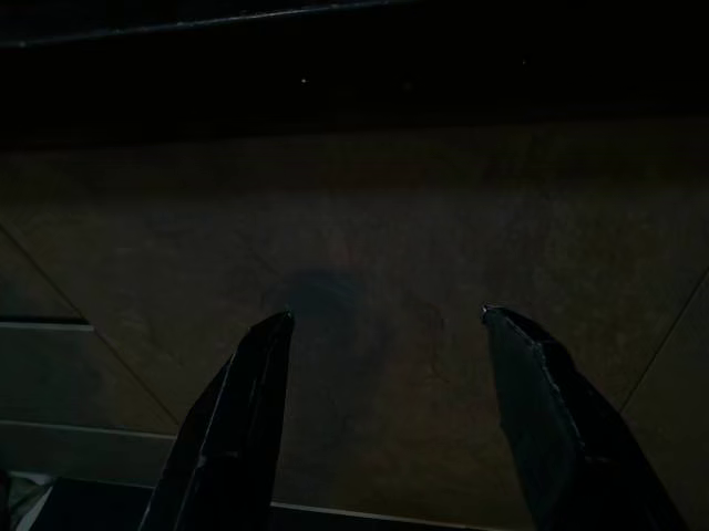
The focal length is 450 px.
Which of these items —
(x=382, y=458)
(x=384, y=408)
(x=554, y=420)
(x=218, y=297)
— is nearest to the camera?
(x=554, y=420)

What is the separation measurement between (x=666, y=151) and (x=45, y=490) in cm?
112.5

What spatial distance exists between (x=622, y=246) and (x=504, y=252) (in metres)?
0.068

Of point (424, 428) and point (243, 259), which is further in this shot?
point (424, 428)

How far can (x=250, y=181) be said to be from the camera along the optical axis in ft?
0.907

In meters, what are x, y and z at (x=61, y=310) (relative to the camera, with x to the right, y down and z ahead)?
(-0.277, 0.052, 0.423)

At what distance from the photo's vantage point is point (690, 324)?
30.8 centimetres

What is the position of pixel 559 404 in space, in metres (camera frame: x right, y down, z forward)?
(0.035, 0.025, 0.075)

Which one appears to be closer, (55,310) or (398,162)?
(398,162)

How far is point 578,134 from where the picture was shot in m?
0.222

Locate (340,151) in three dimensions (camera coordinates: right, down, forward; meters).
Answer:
(-0.007, -0.059, 0.250)

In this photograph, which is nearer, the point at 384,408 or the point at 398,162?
the point at 398,162

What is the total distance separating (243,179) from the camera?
276 mm

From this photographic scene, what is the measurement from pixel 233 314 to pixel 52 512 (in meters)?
0.805

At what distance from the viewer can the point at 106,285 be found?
383mm

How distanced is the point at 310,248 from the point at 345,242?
0.084 ft

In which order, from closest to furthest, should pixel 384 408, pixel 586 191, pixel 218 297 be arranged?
pixel 586 191 → pixel 218 297 → pixel 384 408

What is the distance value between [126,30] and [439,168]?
0.543 feet

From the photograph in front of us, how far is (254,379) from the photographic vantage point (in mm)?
80

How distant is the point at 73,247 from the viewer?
13.95 inches

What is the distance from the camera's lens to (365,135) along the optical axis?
0.789 ft

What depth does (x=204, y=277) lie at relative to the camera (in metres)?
0.352

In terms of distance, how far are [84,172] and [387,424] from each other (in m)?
0.367
